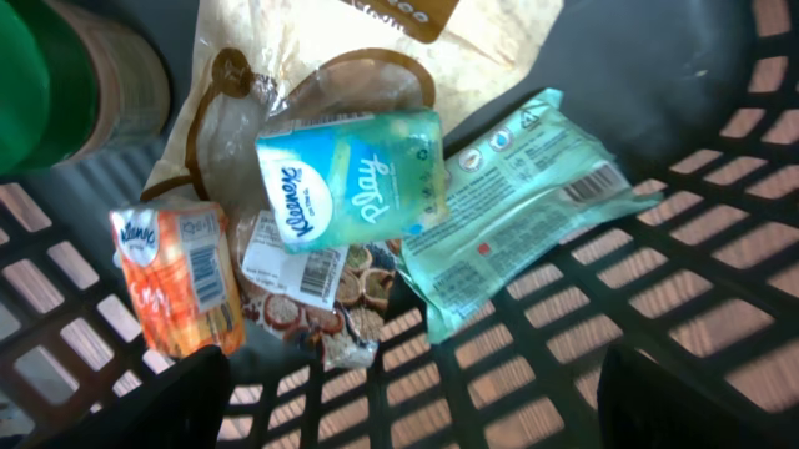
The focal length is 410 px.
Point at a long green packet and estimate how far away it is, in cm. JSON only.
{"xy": [539, 186], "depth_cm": 19.7}
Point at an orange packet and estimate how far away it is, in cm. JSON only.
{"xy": [170, 242], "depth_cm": 17.4}
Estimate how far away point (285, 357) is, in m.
0.250
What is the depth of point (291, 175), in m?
0.163
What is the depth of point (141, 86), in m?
0.176
